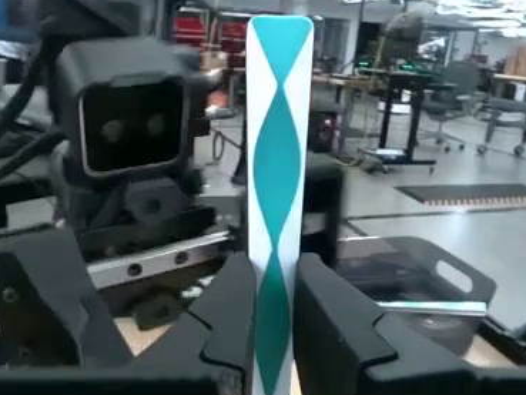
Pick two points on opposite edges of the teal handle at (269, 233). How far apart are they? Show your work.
Physical size ≈ 1.2 cm
Opposite edges: (247, 233), (301, 233)
Size in the image = 301 − 247 = 54 px
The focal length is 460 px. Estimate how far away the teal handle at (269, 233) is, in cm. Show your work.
Depth = focal length × physical size / size in the image = 460 × 1.2 / 54 = 10.2 cm
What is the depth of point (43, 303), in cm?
14.7
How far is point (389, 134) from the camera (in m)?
4.977
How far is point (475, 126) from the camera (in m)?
5.127
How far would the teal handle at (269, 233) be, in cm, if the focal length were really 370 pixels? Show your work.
Depth = focal length × physical size / size in the image = 370 × 1.2 / 54 = 8.2 cm
